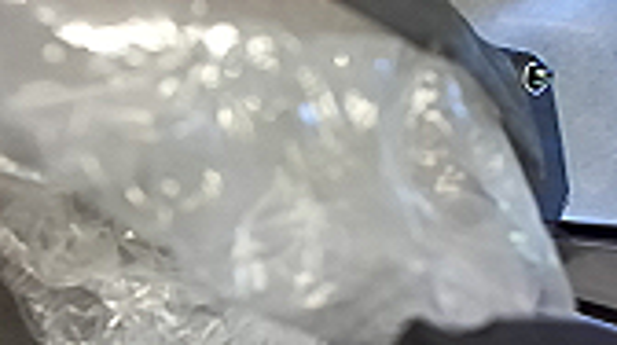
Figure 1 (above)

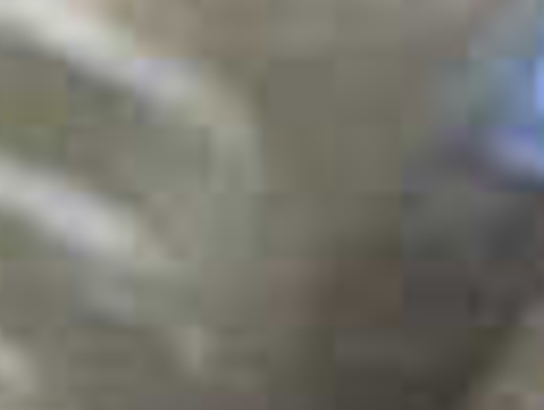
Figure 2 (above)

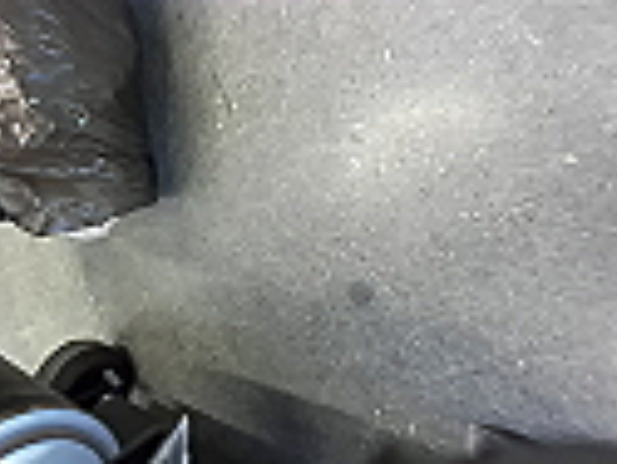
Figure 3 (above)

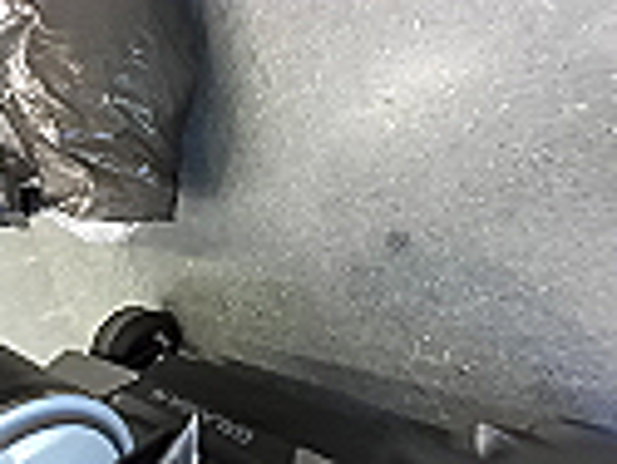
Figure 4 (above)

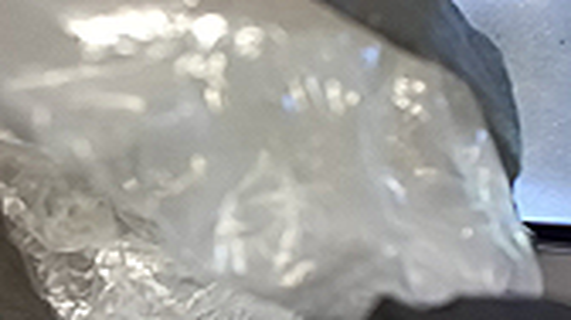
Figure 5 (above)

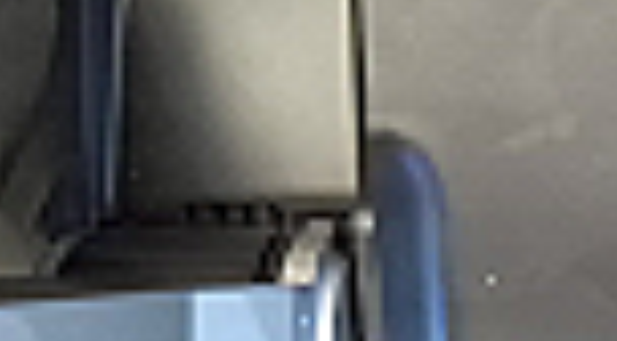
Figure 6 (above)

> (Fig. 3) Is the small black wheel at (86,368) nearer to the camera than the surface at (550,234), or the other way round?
The surface at (550,234).
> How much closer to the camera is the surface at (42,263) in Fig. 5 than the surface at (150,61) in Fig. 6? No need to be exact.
313 millimetres.
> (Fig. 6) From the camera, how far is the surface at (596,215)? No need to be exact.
386 millimetres.
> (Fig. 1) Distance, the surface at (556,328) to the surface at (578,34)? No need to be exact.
1356 millimetres.
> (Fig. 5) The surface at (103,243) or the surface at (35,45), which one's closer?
The surface at (35,45).
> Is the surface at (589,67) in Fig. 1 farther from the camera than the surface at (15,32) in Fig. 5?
Yep.
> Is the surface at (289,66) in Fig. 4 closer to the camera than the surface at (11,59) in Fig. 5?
Nope.
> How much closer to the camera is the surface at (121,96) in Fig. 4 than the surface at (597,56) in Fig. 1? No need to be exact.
711 millimetres.
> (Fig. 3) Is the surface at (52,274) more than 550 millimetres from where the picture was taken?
Yep.
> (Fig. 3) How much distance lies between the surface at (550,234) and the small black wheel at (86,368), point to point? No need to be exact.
570 millimetres.
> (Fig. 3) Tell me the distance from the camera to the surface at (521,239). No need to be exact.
304 millimetres.
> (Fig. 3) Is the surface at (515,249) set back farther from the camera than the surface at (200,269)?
Nope.
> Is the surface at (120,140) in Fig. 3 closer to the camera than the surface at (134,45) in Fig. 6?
Yep.
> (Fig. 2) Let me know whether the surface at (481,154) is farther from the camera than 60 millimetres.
Yep.
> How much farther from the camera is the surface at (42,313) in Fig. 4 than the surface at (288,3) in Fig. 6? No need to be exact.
601 millimetres.
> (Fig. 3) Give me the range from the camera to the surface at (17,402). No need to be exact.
271 millimetres.
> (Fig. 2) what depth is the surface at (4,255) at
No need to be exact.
69 millimetres.
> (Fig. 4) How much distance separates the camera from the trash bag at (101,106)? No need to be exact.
415 millimetres.
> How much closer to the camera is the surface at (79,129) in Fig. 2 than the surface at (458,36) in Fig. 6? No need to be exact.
335 millimetres.
